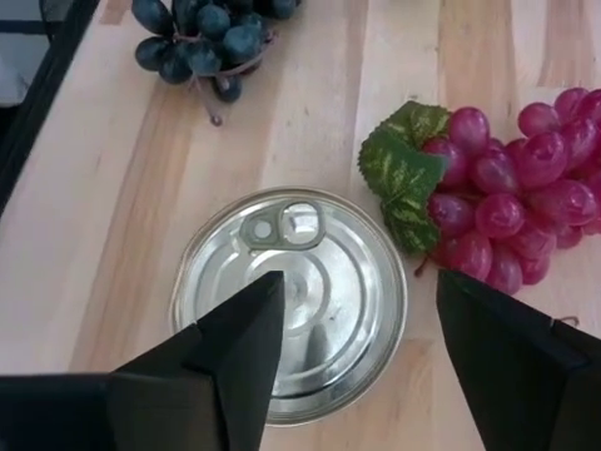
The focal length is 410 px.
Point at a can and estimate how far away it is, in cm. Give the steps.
Position in the image: (296, 231)
Edges: (214, 217), (377, 378)
Span in pixels = √((377 − 214)² + (378 − 217)²) = 229 px
True span ≈ 8.6 cm
Depth = focal length × true span ÷ span in pixels = 410 × 8.6 ÷ 229 = 15.4 cm
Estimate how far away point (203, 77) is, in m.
0.218
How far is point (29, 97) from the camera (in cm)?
25.1
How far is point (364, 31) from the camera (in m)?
0.250
